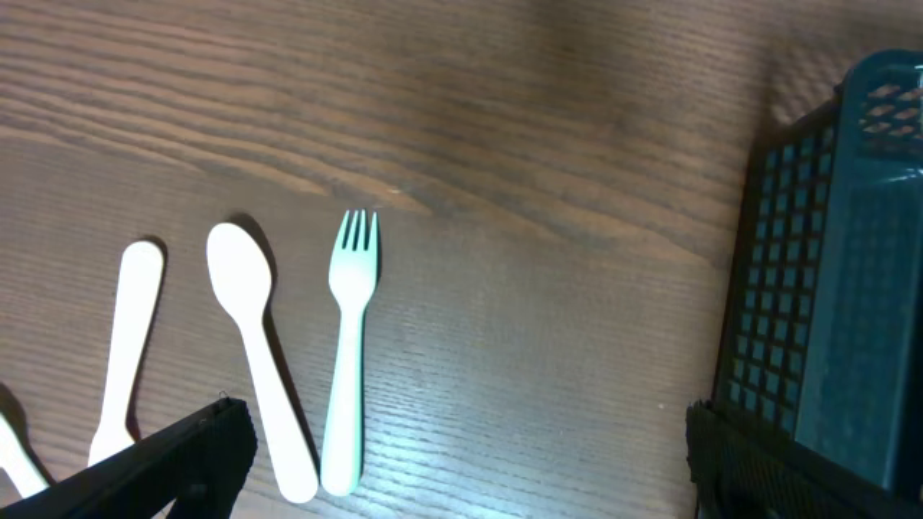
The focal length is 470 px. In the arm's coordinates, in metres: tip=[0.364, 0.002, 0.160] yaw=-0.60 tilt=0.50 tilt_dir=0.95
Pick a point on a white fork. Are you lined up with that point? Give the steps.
White fork: at (354, 261)
Where the gripper would land: (460, 331)
Gap right in the image ≈ -0.060 m
Gap up in the image ≈ 0.039 m
Image right, in the arm's axes = (cos(yaw), sin(yaw)) = (cos(-0.60), sin(-0.60)) = (0.825, -0.565)
Image up, in the arm's axes = (-sin(yaw), cos(yaw)) = (0.565, 0.825)
Move = gap right × image right + gap up × image up = -0.060 × (0.825, -0.565) + 0.039 × (0.565, 0.825) = (-0.027, 0.066) m
New position = tip + move = (0.364, 0.002) + (-0.027, 0.066) = (0.337, 0.068) m
Distance to move = √((-0.027)² + 0.066²) = 0.071 m
Lined up (within 0.02 m)? 0.071 ≥ 0.02, so no
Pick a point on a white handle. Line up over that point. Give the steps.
White handle: at (341, 459)
Where the gripper would land: (460, 331)
Gap right in the image ≈ -0.067 m
Gap up in the image ≈ -0.071 m
Image right, in the arm's axes = (cos(yaw), sin(yaw)) = (cos(-0.60), sin(-0.60)) = (0.825, -0.565)
Image up, in the arm's axes = (-sin(yaw), cos(yaw)) = (0.565, 0.825)
Move = gap right × image right + gap up × image up = -0.067 × (0.825, -0.565) + (-0.071) × (0.565, 0.825) = (-0.095, -0.021) m
New position = tip + move = (0.364, 0.002) + (-0.095, -0.021) = (0.269, -0.019) m
Distance to move = √((-0.095)² + (-0.021)²) = 0.097 m
Lined up to begin with (within 0.02 m)? 0.097 ≥ 0.02, so no
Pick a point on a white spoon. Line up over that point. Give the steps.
White spoon: at (238, 265)
Where the gripper would land: (460, 331)
Gap right in the image ≈ -0.124 m
Gap up in the image ≈ 0.036 m
Image right, in the arm's axes = (cos(yaw), sin(yaw)) = (cos(-0.60), sin(-0.60)) = (0.825, -0.565)
Image up, in the arm's axes = (-sin(yaw), cos(yaw)) = (0.565, 0.825)
Move = gap right × image right + gap up × image up = -0.124 × (0.825, -0.565) + 0.036 × (0.565, 0.825) = (-0.082, 0.100) m
New position = tip + move = (0.364, 0.002) + (-0.082, 0.100) = (0.282, 0.102) m
Distance to move = √((-0.082)² + 0.100²) = 0.129 m
Lined up to begin with (within 0.02 m)? 0.129 ≥ 0.02, so no
